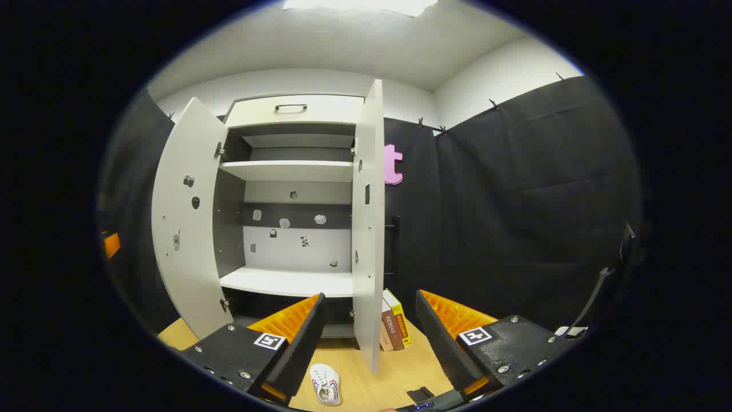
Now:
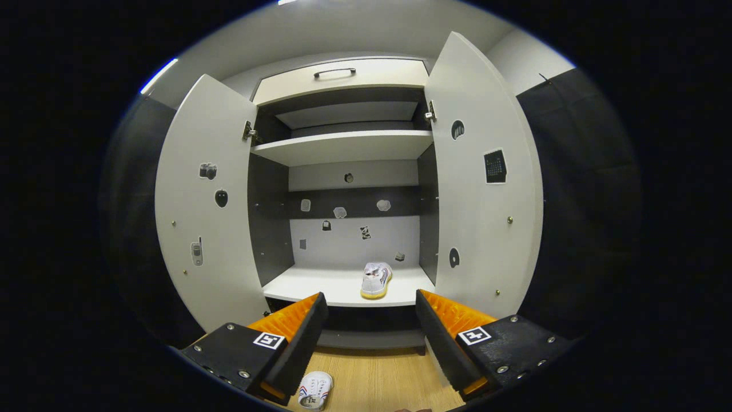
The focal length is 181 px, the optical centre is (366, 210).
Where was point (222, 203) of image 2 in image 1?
[195, 207]
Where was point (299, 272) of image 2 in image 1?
[250, 270]
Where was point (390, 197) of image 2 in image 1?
[326, 213]
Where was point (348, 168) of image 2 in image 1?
[294, 186]
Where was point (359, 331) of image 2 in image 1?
hidden
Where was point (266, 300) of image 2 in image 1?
[222, 289]
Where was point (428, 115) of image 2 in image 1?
[352, 150]
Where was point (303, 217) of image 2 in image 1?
[254, 225]
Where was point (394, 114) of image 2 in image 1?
[335, 143]
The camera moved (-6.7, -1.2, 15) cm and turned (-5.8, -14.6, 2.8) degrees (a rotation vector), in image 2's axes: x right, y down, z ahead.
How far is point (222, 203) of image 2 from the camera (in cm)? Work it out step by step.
Same point in image 1: (195, 207)
Lens distortion: too large to triangulate
Depth by eye ≈ 31.5 cm
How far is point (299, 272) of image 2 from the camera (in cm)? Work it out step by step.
Same point in image 1: (250, 270)
Lens distortion: too large to triangulate
Depth by eye ≈ 62.8 cm
